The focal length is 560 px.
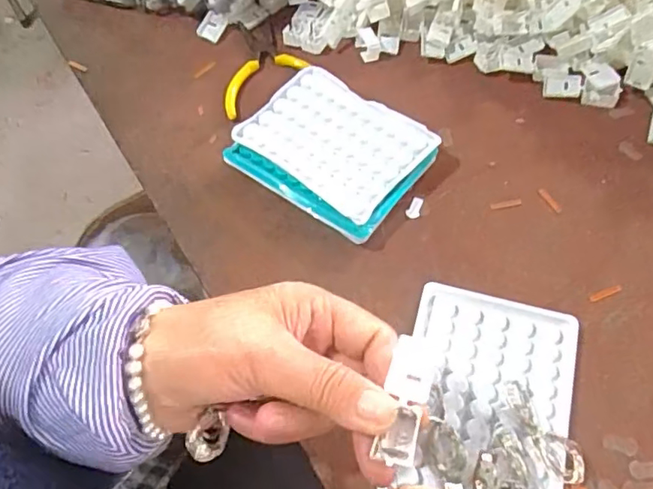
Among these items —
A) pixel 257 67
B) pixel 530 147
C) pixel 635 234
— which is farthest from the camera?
pixel 257 67

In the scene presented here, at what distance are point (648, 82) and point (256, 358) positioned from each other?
376 millimetres

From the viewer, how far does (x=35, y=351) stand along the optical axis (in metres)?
0.247

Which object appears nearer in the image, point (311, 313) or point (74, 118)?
point (311, 313)

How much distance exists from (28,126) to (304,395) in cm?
157.2

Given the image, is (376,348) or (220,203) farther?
(220,203)

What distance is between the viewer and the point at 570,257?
373 millimetres

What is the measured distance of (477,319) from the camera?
0.351 m

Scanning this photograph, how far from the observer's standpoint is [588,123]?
1.423 feet

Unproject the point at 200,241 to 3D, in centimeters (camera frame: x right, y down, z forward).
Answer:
(-8.9, -0.2, 39.4)

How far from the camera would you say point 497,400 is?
324 millimetres

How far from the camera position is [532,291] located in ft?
1.181

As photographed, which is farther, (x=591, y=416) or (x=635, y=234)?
(x=635, y=234)

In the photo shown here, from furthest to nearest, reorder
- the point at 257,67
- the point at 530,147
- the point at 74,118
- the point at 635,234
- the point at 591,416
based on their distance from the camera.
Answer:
the point at 74,118 > the point at 257,67 > the point at 530,147 > the point at 635,234 > the point at 591,416

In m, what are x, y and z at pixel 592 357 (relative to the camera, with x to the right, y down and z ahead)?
(0.160, 0.068, 0.336)

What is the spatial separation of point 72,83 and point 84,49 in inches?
47.44

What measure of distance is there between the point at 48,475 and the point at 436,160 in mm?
312

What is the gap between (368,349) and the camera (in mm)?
268

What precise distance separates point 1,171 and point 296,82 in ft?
4.575

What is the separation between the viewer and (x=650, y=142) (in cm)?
41.8

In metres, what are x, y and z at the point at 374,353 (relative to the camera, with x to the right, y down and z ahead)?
(0.023, 0.052, 0.265)

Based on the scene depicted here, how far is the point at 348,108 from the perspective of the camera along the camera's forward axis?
42.3 centimetres

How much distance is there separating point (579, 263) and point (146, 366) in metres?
0.279
